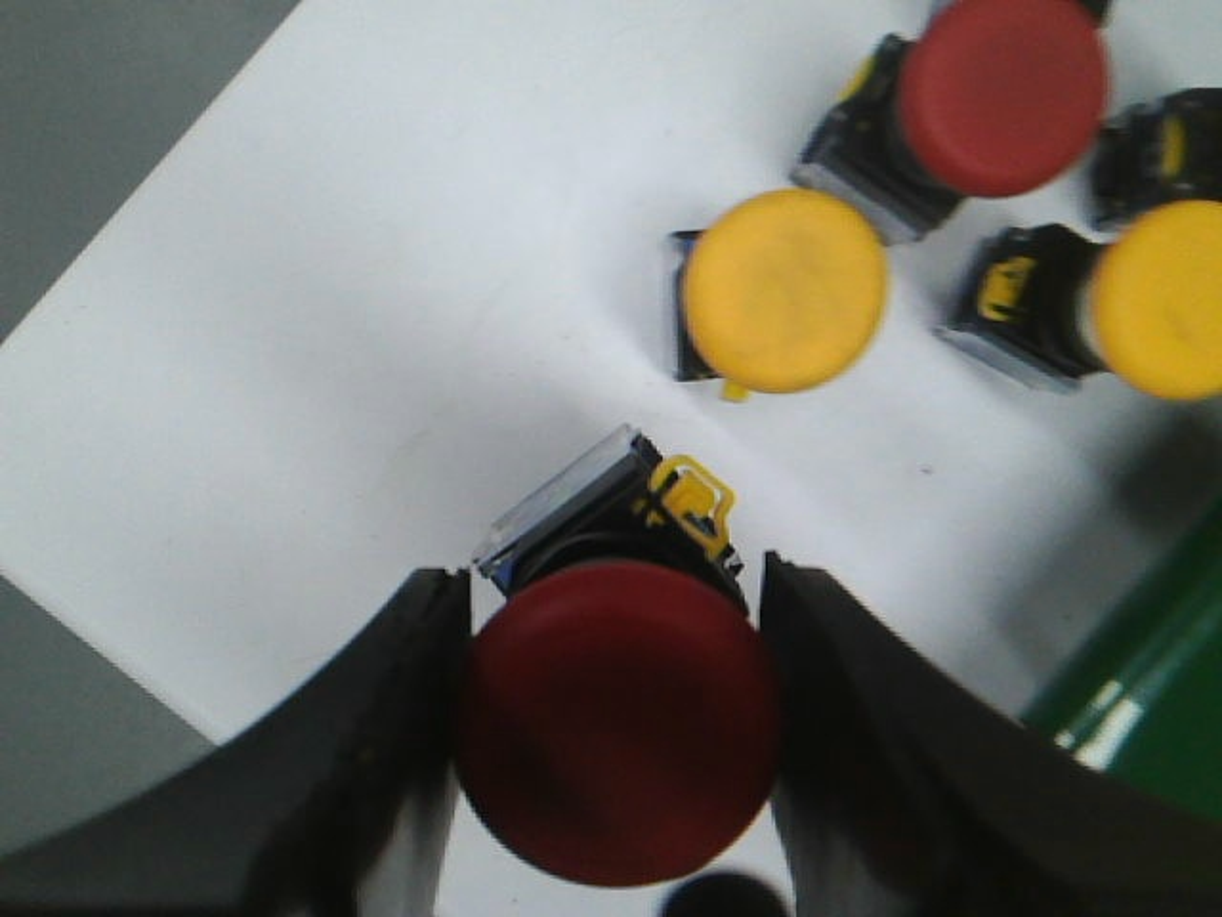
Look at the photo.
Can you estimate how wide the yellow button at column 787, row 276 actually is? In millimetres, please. I'd estimate 37 mm.
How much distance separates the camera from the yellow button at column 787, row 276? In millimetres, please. Estimated at 172 mm.
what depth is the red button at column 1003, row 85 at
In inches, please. The camera is 6.7 in from the red button at column 1003, row 85.
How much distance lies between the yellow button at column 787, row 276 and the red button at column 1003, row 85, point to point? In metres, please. Best guess: 0.051 m.
